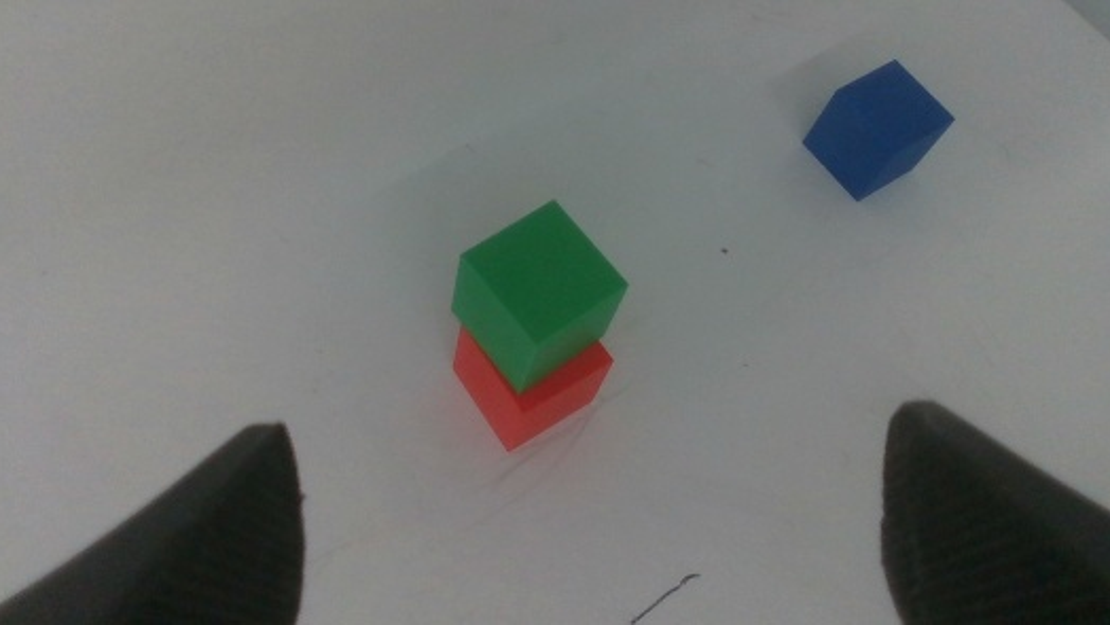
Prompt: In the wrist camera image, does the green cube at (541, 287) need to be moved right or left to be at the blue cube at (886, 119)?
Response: right

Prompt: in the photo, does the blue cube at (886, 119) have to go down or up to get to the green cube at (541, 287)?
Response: down

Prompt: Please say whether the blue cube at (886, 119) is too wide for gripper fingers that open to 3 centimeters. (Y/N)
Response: Y

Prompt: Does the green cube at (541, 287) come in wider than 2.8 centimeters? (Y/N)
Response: Y

